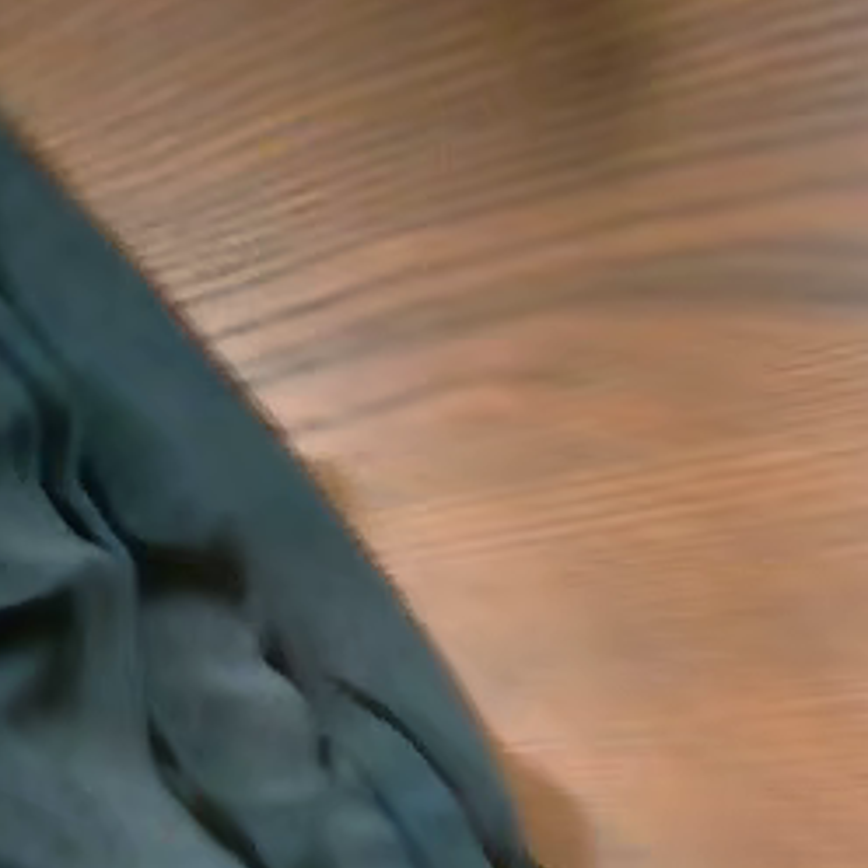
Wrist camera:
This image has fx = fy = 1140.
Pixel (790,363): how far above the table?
about 0.0 cm

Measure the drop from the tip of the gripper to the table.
about 6.7 cm

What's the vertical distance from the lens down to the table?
about 12.6 cm

